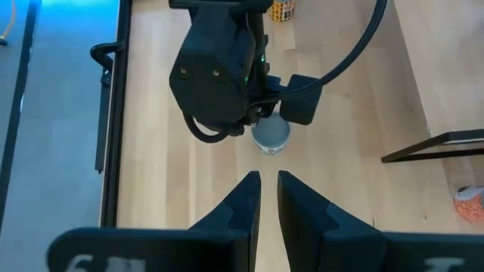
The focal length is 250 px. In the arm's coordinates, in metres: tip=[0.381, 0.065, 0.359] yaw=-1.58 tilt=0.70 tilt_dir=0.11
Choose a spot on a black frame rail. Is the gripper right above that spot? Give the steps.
Black frame rail: at (464, 137)
Going straight down, the gripper lands at: (271, 215)
Offset right in the picture: about 0.226 m
Offset up in the picture: about 0.076 m
Picture right, in the arm's axes = (cos(yaw), sin(yaw)) = (cos(-1.58), sin(-1.58)) = (-0.009, -1.000)
Picture up, in the arm's axes = (-sin(yaw), cos(yaw)) = (1.000, -0.009)
Move = offset right * picture right + offset up * picture up = 0.226 * (-0.009, -1.000) + 0.076 * (1.000, -0.009) = (0.074, -0.227) m
New position = tip + move = (0.381, 0.065) + (0.074, -0.227) = (0.455, -0.162) m
Distance to move = sqrt(0.074^2 + (-0.227)^2) = 0.239 m
Lined up (within 0.02 m)? 0.239 >= 0.02, so no
